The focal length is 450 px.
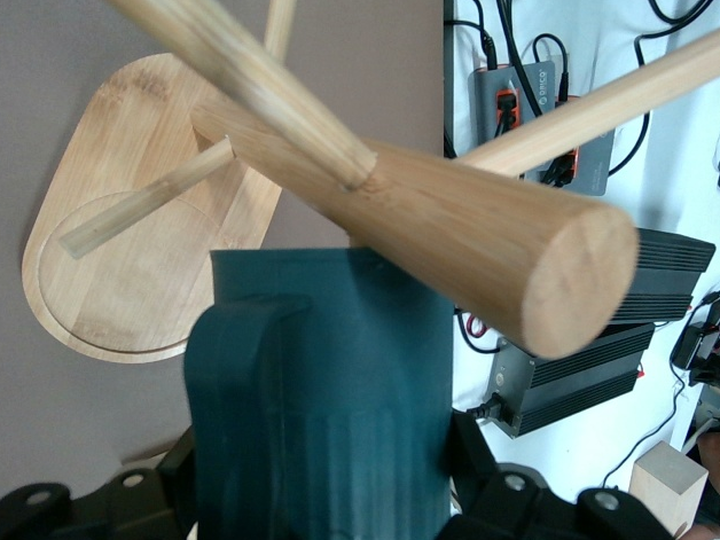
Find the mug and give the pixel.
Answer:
[327,397]

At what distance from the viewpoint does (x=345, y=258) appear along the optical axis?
102 millimetres

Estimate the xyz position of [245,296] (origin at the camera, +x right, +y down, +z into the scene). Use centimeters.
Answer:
(-2.8, 0.7, 11.0)

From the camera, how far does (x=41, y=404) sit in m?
0.315

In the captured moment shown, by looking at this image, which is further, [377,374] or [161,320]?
[161,320]

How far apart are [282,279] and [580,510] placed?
0.087 metres

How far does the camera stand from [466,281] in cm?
6.8

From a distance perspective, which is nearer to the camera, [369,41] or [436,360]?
[436,360]

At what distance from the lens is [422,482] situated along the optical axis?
122 millimetres

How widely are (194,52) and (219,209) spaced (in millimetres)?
259

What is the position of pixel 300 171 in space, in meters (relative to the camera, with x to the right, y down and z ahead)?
(-0.016, -0.027, 0.121)

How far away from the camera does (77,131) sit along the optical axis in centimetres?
26.0

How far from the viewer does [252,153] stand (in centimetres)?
16.9

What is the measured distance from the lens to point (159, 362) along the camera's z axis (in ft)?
1.132

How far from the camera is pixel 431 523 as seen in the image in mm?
127

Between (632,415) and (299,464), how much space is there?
0.936m

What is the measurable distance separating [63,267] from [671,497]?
3.632ft

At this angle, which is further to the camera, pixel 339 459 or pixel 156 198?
pixel 156 198
